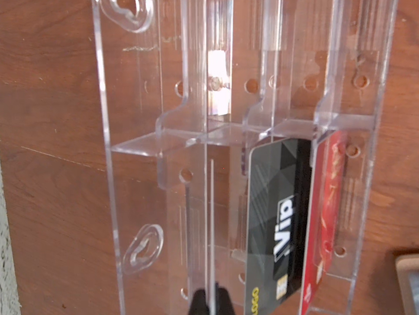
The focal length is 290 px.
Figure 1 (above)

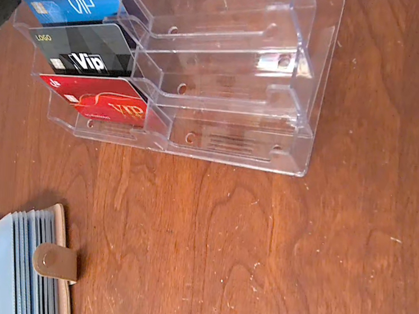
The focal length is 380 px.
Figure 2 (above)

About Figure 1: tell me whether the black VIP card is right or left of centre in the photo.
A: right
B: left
A
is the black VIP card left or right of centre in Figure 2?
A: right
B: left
B
